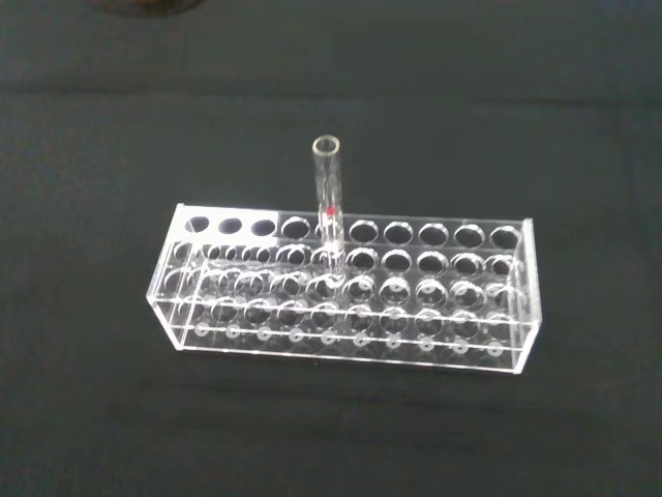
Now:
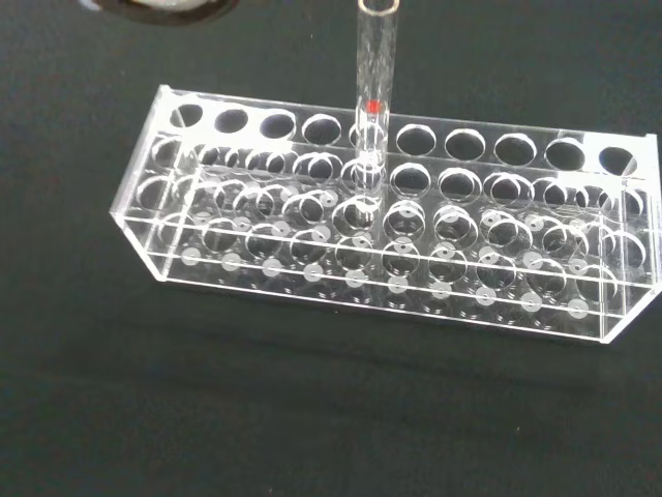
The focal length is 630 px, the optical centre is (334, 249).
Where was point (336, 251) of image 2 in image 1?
[312, 314]
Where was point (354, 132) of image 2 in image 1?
[318, 229]
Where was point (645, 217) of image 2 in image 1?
[527, 275]
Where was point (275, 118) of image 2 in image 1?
[261, 222]
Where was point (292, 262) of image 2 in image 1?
[279, 327]
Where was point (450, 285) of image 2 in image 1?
[398, 335]
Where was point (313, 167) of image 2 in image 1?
[291, 256]
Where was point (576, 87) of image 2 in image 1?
[487, 184]
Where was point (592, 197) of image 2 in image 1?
[494, 265]
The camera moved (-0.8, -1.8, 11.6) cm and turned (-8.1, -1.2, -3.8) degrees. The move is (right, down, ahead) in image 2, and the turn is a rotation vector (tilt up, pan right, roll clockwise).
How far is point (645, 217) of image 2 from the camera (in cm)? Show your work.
In image 1: (527, 275)
Lens distortion: small
Without the rotation = (527, 275) rotated by (8.1, 1.2, 3.8) degrees = (543, 199)
Shift in x = 543 - 645 = -102 px
Pixels from centre = 543 - 334 = 209 px
Depth = (focal length * move right - pixels from centre * move ahead) / shift = (630 * (-0.8) - 209 * 11.6) / (-102) = (-504 - 2424.4) / (-102) = -2928.4 / (-102) = 28.7 cm
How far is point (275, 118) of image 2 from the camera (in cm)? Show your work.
In image 1: (261, 222)
Lens distortion: small
Without the rotation = (261, 222) rotated by (8.1, 1.2, 3.8) degrees = (278, 127)
Shift in y = 127 - 118 = 9 px, too small to triangulate
Depth by eye ~ 34.3 cm
